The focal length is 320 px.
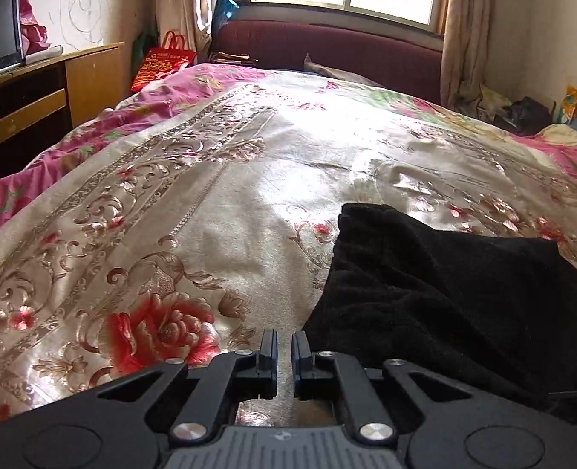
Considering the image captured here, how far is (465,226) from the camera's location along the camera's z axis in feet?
1.15

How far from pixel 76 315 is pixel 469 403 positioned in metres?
0.26

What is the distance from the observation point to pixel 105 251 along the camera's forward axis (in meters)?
0.26

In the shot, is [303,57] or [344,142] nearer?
[344,142]

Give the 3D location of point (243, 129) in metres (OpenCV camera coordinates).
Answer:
(-0.074, -0.175, 0.507)

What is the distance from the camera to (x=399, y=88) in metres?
1.92

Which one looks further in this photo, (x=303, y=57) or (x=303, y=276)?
(x=303, y=57)

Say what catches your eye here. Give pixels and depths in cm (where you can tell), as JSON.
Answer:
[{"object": "wooden TV stand", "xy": [24, 91]}, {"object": "flowered bedspread", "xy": [203, 205], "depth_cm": 32.2}, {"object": "maroon headboard", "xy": [331, 48], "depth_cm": 185.8}, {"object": "red bag", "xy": [166, 61], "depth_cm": 179.6}]

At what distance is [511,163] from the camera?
2.296 ft

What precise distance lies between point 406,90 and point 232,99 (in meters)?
1.68

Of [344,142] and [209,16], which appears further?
[209,16]

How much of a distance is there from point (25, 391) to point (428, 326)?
261mm

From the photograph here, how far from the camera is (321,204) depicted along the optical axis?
0.34m

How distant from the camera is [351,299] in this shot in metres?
0.17

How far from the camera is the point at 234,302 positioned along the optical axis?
0.23 meters

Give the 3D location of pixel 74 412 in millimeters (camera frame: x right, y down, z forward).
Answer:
(-49, 40, 52)

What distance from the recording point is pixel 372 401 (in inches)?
2.70

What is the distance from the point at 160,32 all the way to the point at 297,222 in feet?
7.33
